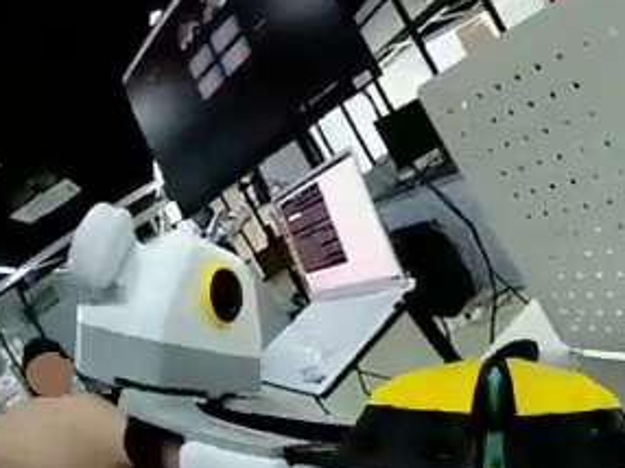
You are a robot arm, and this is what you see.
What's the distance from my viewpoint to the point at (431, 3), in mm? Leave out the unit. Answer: 4099
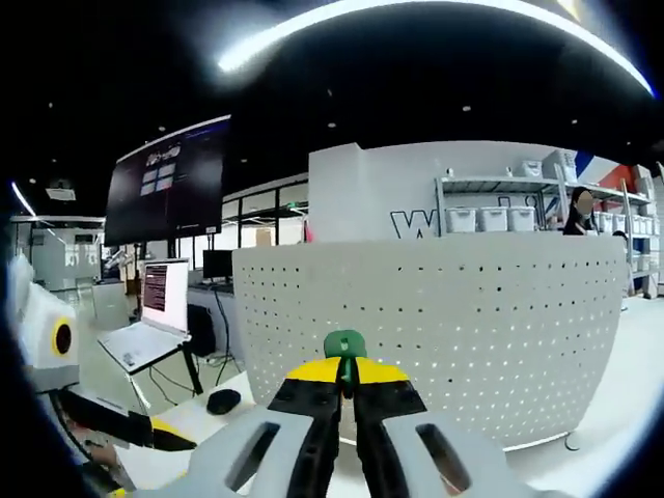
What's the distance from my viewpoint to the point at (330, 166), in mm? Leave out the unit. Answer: 2886
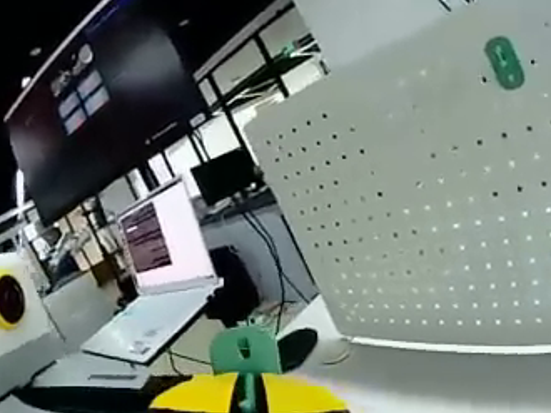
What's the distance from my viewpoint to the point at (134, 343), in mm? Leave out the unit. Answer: 629
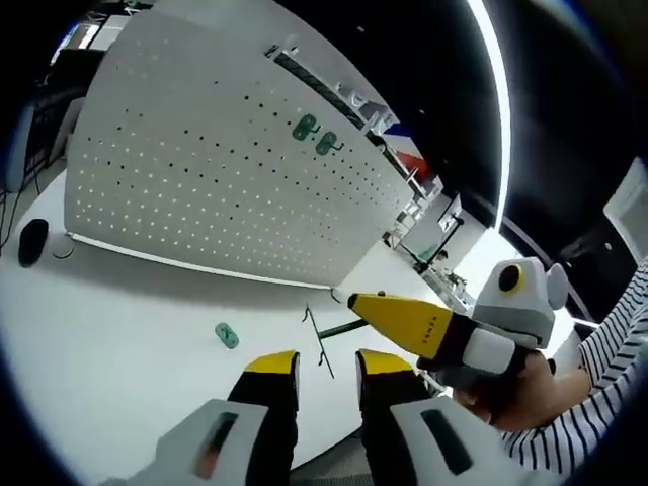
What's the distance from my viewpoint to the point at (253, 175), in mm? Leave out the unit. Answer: 307
